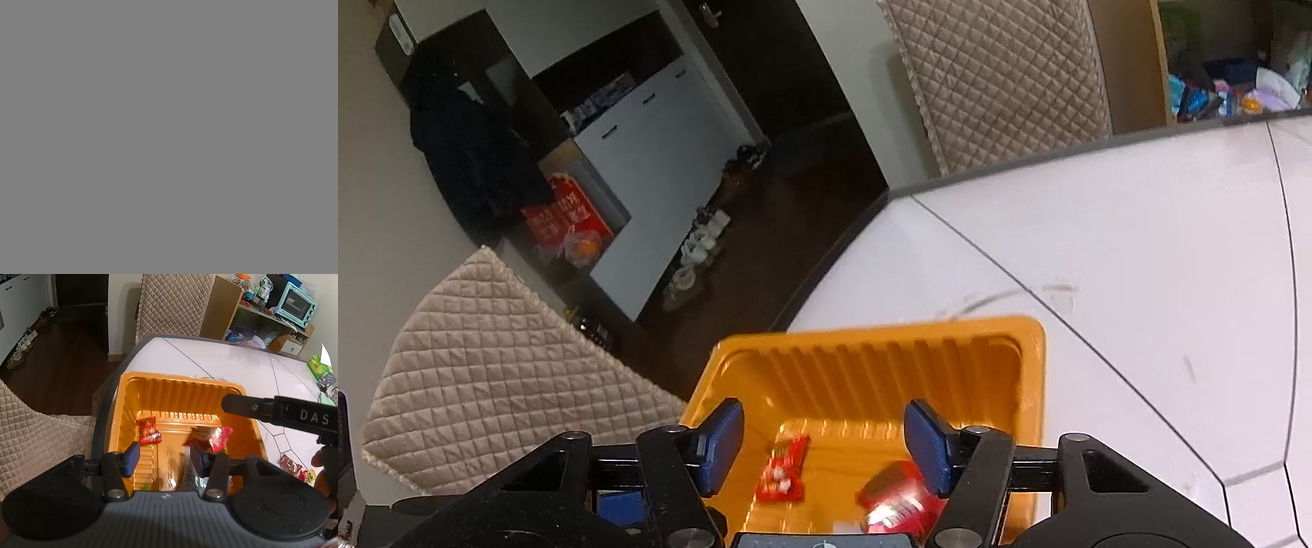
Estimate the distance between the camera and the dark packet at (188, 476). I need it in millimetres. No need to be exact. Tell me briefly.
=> It's roughly 220 mm from the lens.
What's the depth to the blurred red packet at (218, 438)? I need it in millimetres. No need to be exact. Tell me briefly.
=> I'd say 235 mm.
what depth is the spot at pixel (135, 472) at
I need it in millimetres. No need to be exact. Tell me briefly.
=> Estimated at 229 mm.
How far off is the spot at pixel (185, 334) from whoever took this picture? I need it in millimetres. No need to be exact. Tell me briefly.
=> Somewhere near 1056 mm.
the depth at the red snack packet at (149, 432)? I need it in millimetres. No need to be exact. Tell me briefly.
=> 254 mm.
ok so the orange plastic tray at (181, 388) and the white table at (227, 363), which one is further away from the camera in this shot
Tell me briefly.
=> The white table is further.
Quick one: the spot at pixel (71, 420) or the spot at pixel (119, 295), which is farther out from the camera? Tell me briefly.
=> The spot at pixel (119, 295).
